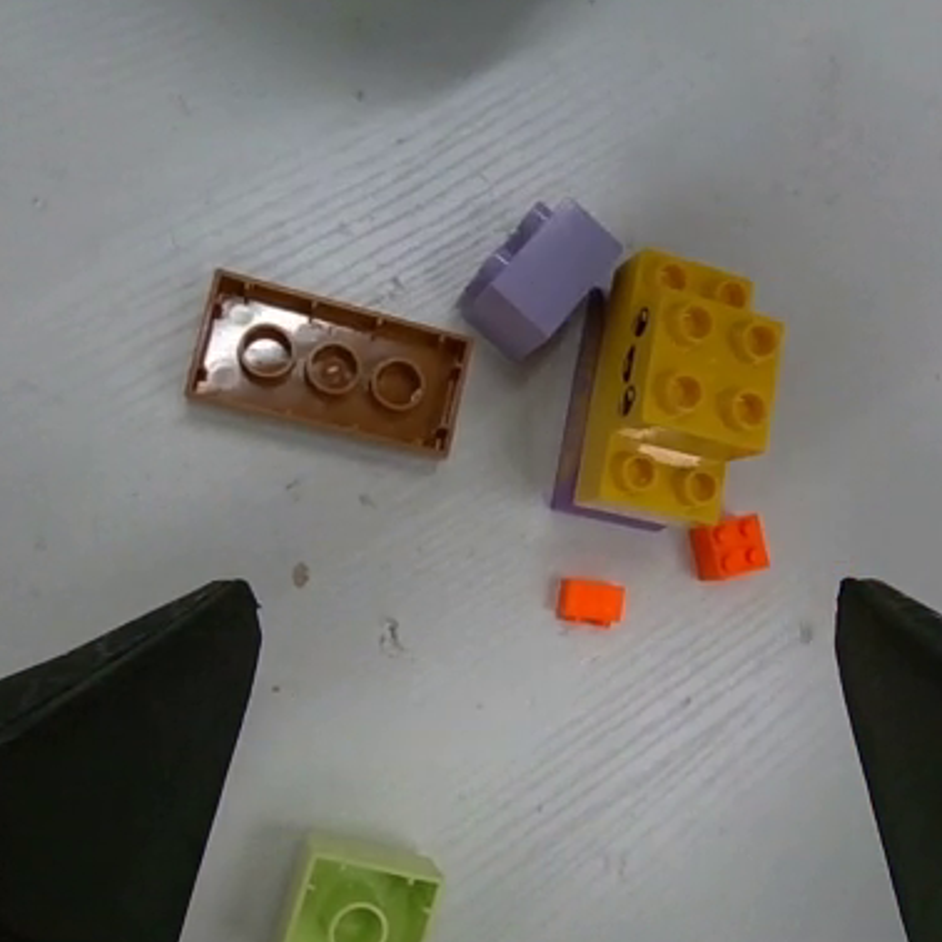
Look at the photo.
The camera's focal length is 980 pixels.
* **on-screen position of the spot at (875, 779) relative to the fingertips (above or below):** Below
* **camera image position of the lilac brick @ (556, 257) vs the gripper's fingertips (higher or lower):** Higher
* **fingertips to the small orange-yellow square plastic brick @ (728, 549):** 12.8cm
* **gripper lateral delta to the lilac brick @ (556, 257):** Right: 0.1cm
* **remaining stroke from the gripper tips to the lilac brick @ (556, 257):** 11.3cm
